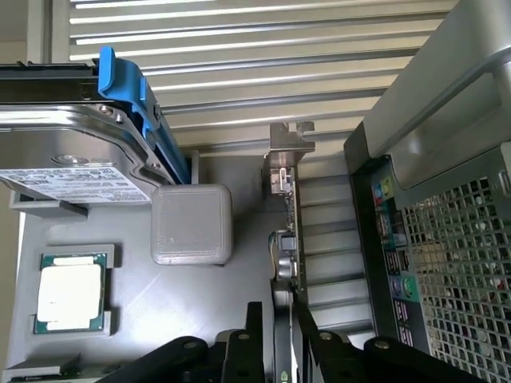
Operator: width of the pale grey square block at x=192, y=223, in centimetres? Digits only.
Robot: 2.8
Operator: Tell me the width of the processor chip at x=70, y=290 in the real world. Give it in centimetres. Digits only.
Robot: 4.6
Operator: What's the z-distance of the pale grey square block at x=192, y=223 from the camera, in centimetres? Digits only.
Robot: 10.7
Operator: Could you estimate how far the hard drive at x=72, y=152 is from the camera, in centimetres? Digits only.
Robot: 13.1
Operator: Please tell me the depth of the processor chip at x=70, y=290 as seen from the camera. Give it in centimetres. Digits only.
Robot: 21.9
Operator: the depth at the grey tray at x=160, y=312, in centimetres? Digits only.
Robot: 23.0
